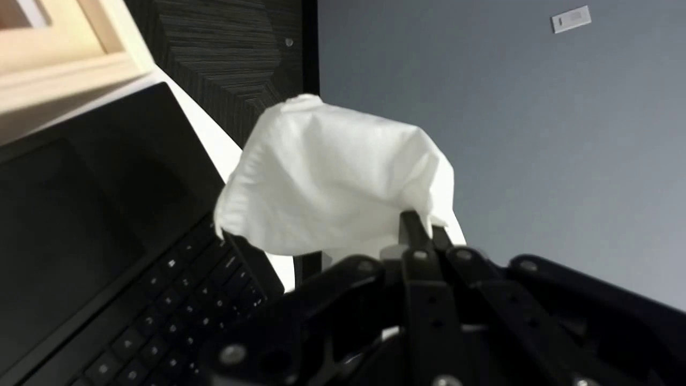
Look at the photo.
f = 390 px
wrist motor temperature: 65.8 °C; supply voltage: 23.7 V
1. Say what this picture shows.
A black gripper is holding a crumpled white cloth or tissue beside an open black laptop on a white surface.
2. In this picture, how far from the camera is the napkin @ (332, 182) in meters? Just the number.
0.17
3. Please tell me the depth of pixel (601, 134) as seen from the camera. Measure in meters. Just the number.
1.30
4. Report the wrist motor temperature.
65.8 °C
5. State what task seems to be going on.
The gripper seems to be wiping the laptop with a white cloth, or moving the cloth near it.
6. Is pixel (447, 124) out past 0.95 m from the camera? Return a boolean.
True
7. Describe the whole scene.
A black mechanical gripper reaches in from the bottom and pinches a white cloth or tissue. On the left are a black laptop with its keyboard showing and part of a light wooden object, on a white surface. Behind them are a dark, streaky-textured area and a plain grey-blue surface with a small white fixture on it.
